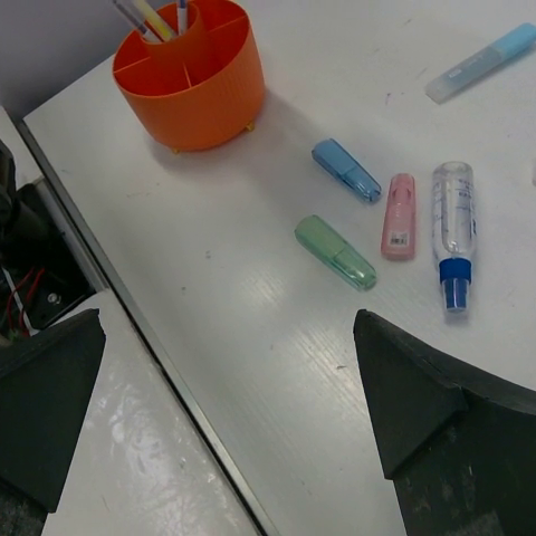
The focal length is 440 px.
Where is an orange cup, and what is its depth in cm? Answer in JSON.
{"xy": [193, 88], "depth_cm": 40.1}
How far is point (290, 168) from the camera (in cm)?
44.4
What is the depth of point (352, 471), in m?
0.304
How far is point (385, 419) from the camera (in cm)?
11.6
